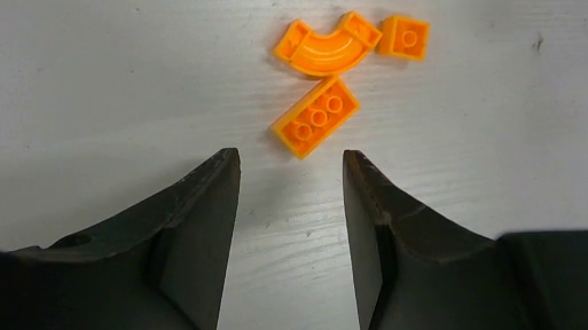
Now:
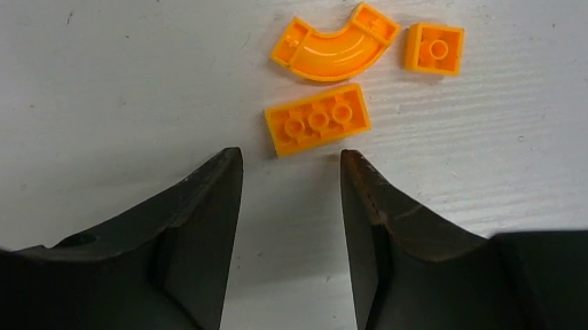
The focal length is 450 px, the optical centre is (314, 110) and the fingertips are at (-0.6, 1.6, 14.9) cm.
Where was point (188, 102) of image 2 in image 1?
[196, 86]
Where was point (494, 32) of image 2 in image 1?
[449, 28]
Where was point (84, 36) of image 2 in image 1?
[96, 7]
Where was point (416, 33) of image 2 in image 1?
[392, 24]
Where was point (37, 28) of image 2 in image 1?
out of view
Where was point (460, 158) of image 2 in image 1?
[420, 132]
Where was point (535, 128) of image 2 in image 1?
[476, 108]
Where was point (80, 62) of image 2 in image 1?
[91, 33]
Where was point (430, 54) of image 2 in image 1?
[402, 42]
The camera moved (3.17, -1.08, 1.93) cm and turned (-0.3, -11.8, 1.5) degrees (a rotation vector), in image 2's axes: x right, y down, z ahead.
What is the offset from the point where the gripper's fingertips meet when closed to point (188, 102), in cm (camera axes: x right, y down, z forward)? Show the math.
In image 1: (196, 86)
Lens distortion: small
Corrected for the turn = (196, 86) rotated by (0.3, 11.8, -1.5) degrees = (291, 86)
Parallax in x = 291 - 188 = 103 px
Pixels from centre = 291 - 314 = -23 px
Depth = (focal length · move right - pixels from centre · move ahead) / parallax = (450 · 3.17 - (-23) · 1.93) / 103 = (1426.5 - (-44.39)) / 103 = 1470.89 / 103 = 14.3 cm
Right of the camera = (x - centre x) · depth / focal length = (188 - 314) · 14.3 / 450 = -4.0 cm
Down from the camera = (y - centre y) · depth / focal length = (102 - 110) · 14.3 / 450 = -0.3 cm
Offset = (right, down, depth) - fingertips = (-4.0, -0.3, 14.3) - (-0.6, 1.6, 14.9) = (-3.4, -1.9, -0.6) cm
Between the fingers? maybe
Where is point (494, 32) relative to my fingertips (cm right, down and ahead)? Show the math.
In image 1: (449, 28)
Lens distortion: small
Corrected for the turn = (449, 28) rotated by (0.3, 11.8, -1.5) degrees = (556, 13)
Parallax in x = 556 - 494 = 62 px
Pixels from centre = 556 - 314 = 242 px
Depth = (focal length · move right - pixels from centre · move ahead) / parallax = (450 · 3.17 - 242 · 1.93) / 62 = (1426.5 - 467.06) / 62 = 959.44 / 62 = 15.5 cm
Right of the camera = (x - centre x) · depth / focal length = (494 - 314) · 15.5 / 450 = 6.2 cm
Down from the camera = (y - centre y) · depth / focal length = (32 - 110) · 15.5 / 450 = -2.7 cm
Offset = (right, down, depth) - fingertips = (6.2, -2.7, 15.5) - (-0.6, 1.6, 14.9) = (6.8, -4.3, 0.6) cm
Between the fingers? no
